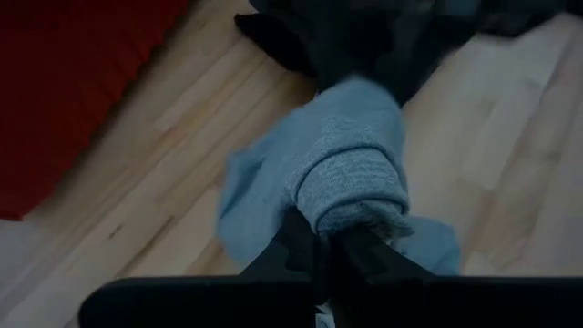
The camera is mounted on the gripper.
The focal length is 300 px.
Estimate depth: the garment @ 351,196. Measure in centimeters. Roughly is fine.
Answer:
about 9 centimeters
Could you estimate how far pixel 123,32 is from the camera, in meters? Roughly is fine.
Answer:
about 0.36 meters
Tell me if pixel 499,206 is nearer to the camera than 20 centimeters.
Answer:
no
